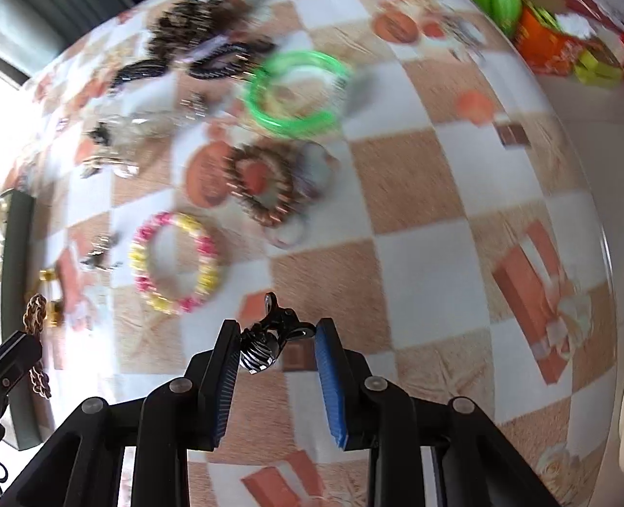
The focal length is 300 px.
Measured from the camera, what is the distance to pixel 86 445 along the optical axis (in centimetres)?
4.1

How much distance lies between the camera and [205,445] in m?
0.059

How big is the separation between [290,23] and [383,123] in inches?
5.75

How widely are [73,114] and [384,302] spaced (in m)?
0.380

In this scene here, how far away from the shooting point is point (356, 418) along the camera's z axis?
0.067 meters

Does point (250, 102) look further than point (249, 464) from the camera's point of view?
Yes

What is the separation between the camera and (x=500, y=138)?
0.167 meters

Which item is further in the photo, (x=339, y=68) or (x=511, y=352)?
(x=339, y=68)

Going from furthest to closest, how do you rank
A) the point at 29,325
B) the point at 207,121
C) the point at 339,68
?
the point at 207,121 → the point at 339,68 → the point at 29,325

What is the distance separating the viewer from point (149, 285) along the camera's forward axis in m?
0.178

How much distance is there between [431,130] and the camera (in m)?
0.179

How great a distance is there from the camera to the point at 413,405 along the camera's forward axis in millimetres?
66

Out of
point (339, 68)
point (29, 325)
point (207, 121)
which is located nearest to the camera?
point (29, 325)

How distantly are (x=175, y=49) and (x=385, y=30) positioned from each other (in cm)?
19.4

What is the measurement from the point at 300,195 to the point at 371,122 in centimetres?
7.2

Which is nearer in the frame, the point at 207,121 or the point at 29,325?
the point at 29,325

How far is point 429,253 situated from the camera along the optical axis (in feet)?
0.547

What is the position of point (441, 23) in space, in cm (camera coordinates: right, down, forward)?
(12.4, -20.4, 19.0)

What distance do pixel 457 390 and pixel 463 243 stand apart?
87 mm

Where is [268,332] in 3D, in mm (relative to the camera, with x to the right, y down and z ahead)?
(-18, 33, 120)

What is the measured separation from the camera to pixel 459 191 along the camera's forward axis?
6.67 inches

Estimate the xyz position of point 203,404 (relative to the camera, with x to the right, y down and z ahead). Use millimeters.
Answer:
(-26, 38, 64)

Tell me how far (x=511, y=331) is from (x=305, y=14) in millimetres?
308
